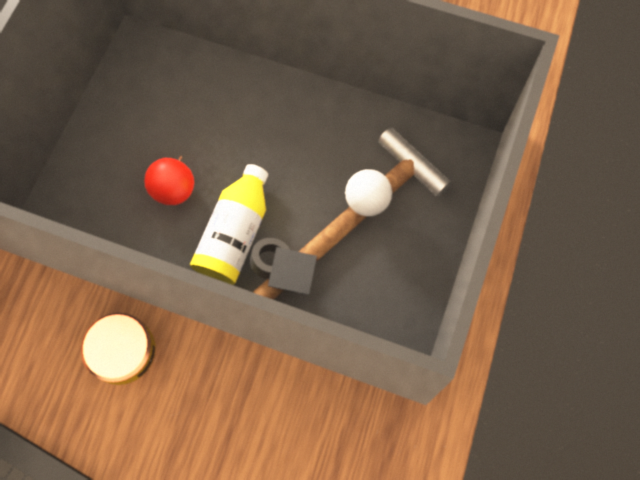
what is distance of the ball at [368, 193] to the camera 0.901 metres
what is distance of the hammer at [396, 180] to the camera 0.968 metres
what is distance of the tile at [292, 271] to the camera 0.899 metres
